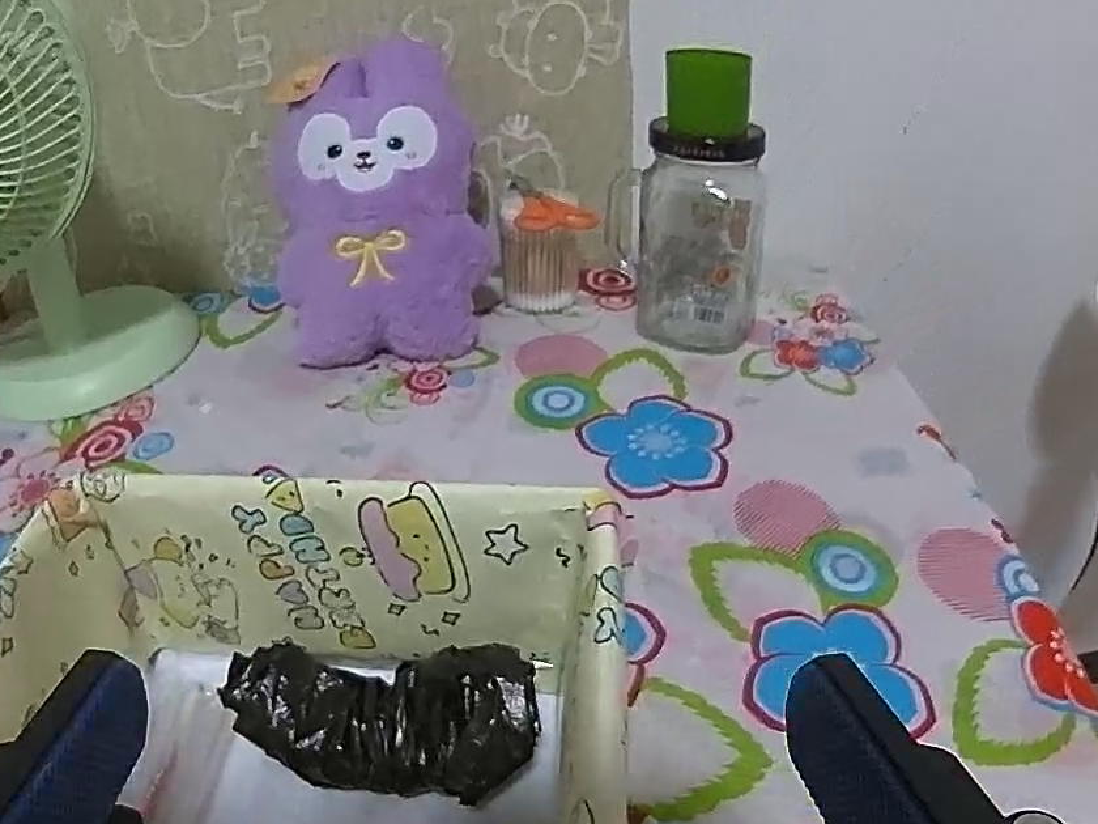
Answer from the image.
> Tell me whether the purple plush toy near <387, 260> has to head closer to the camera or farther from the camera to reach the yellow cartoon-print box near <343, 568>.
Closer.
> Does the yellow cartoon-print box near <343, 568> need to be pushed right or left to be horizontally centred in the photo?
Right.
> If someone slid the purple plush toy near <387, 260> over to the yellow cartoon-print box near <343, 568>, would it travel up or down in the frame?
Down.
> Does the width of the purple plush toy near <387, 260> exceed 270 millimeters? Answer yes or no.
No.
